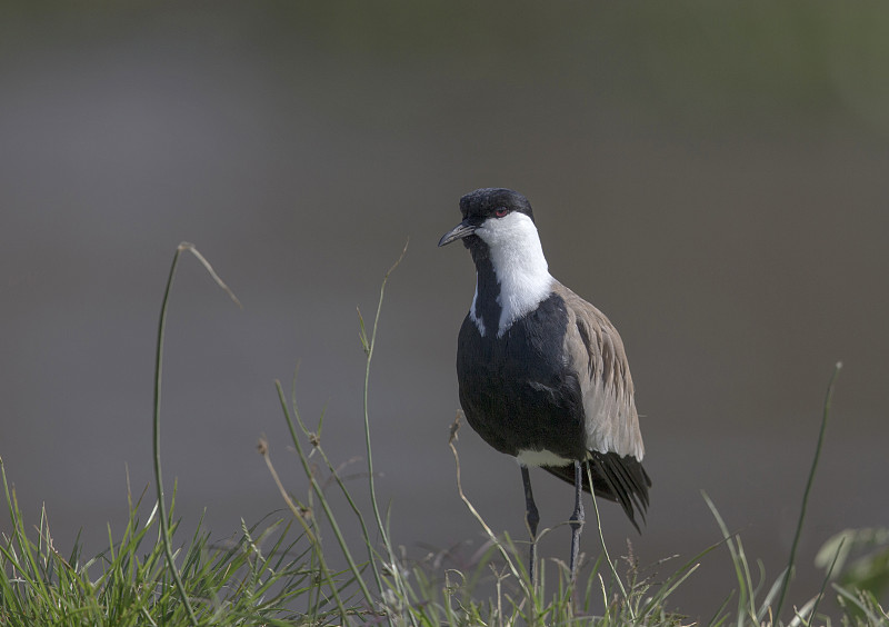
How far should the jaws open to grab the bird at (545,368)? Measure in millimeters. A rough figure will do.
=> It's about 103 millimeters across.
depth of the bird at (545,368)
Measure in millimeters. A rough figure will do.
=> Estimated at 861 millimeters.
